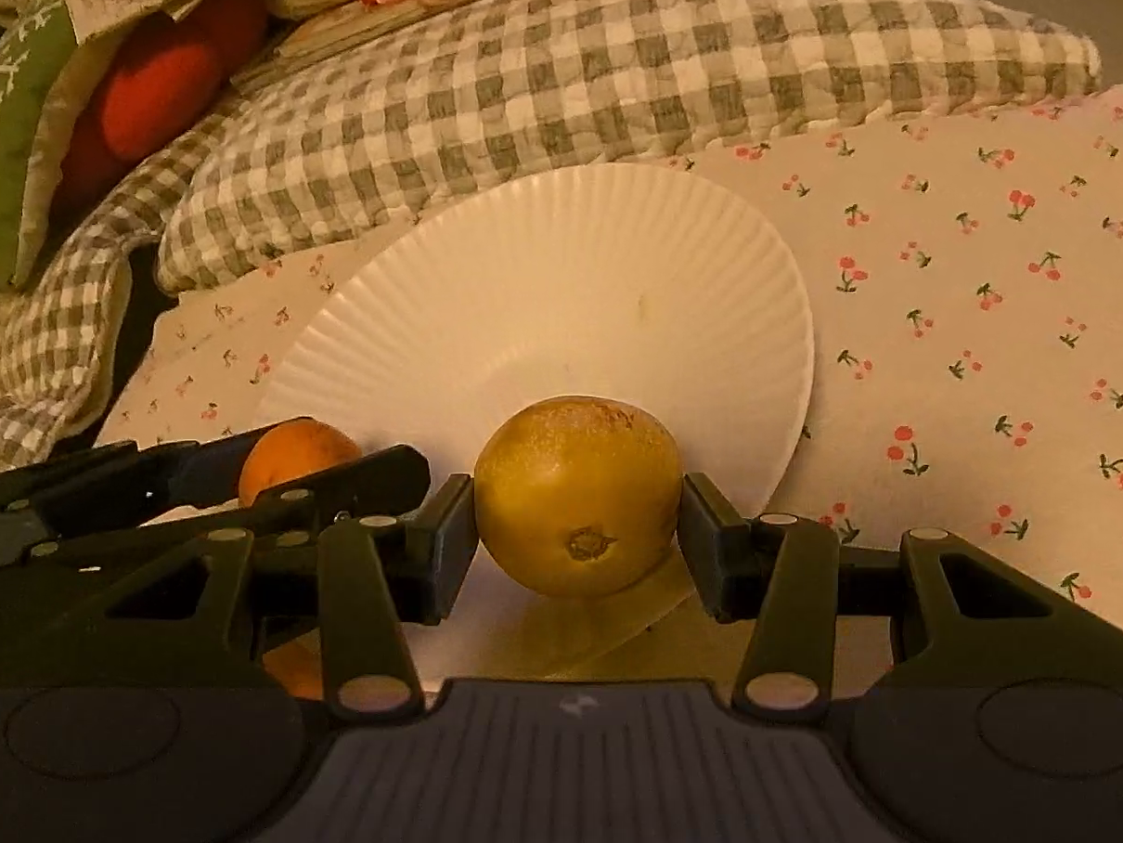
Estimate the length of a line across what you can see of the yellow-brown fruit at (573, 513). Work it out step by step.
Actual span ≈ 4.2 cm
Endpoints: (562, 601), (588, 397)
Span in the image = √((588 - 562)² + (601 - 397)²) = 206 px
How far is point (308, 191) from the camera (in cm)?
39.1
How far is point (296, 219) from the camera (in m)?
0.404
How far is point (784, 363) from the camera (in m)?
0.185
